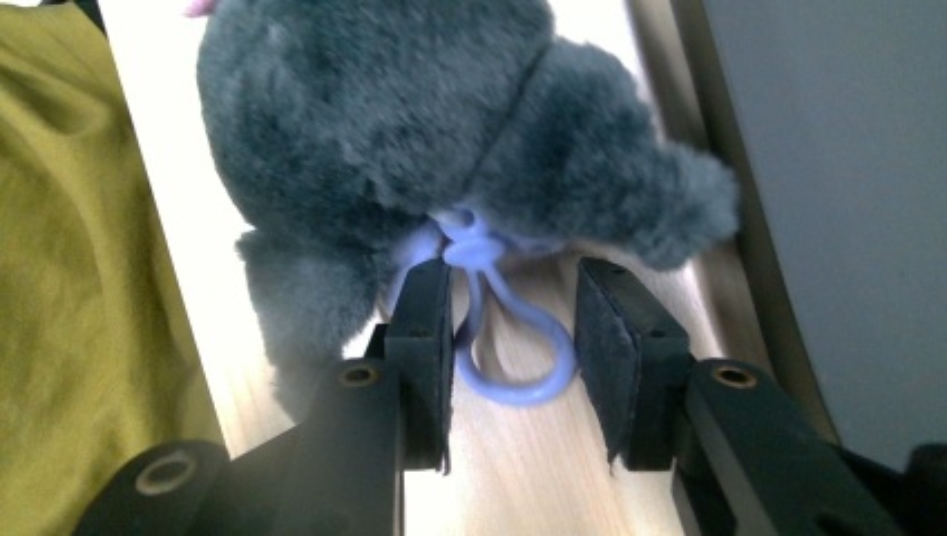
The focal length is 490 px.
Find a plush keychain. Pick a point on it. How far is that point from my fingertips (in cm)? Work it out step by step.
Where the fingertips would meet: pixel (511, 295), depth ≈ 11.2 cm
Plush keychain: pixel (416, 121), depth ≈ 7.4 cm
Ahead = object depth − fingertip depth = 7.4 − 11.2 = -3.8 cm
Right of the fingertips ≈ -1.7 cm
Down from the fingertips ≈ -2.9 cm
Straight-line distance = √(ahead² + right² + down²) = √((-3.8)² + (-1.7)² + (-2.9)²) = 5.1 cm
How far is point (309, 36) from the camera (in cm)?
7.3
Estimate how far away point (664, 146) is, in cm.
7.1
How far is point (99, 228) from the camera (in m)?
0.194
